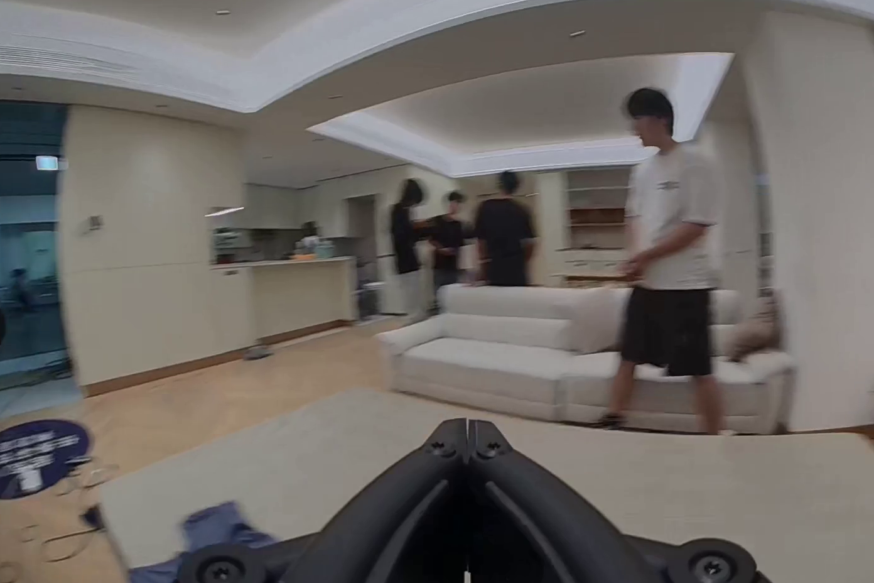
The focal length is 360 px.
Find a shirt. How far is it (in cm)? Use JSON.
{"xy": [503, 221], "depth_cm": 281.5}
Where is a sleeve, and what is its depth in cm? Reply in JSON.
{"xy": [699, 191], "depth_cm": 118.7}
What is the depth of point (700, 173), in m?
1.186
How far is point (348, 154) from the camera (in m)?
4.527
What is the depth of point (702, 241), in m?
1.231
